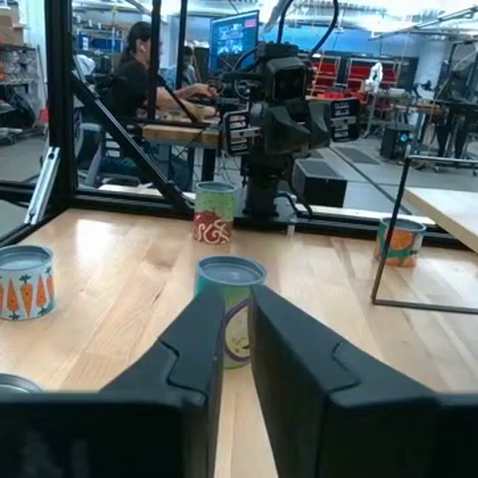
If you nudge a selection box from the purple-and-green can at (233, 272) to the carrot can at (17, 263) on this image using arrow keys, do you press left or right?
Left
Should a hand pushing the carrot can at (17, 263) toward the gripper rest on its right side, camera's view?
No
